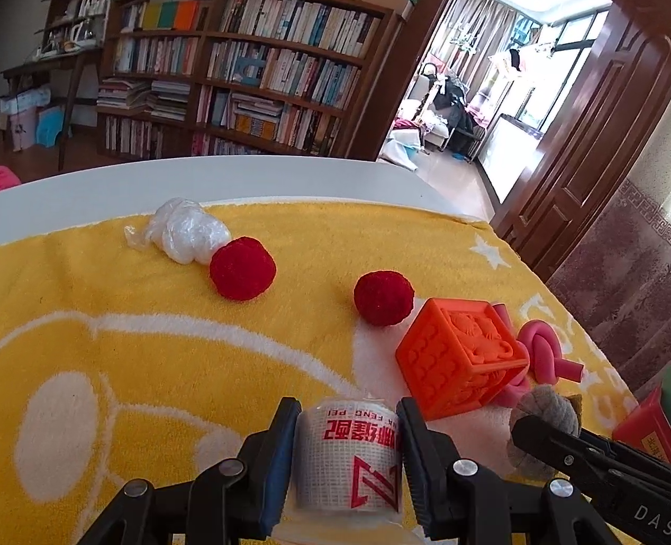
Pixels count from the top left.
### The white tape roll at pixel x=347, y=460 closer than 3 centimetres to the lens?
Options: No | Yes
No

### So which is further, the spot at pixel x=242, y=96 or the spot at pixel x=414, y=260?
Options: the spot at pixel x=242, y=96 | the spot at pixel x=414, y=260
the spot at pixel x=242, y=96

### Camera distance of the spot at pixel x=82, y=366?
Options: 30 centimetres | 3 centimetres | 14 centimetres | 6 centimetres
14 centimetres

